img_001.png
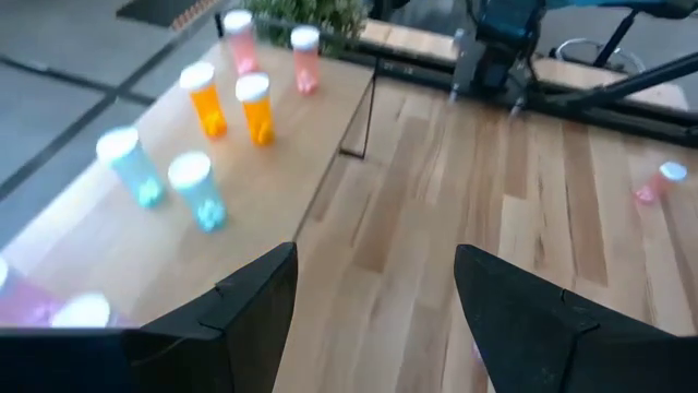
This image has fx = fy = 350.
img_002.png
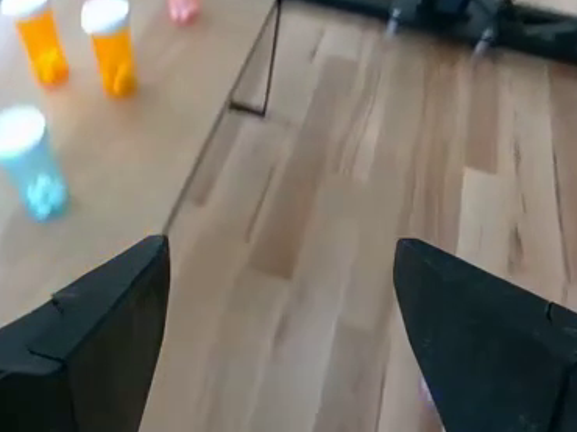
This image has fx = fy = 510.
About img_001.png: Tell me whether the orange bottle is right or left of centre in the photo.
left
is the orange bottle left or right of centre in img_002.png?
left
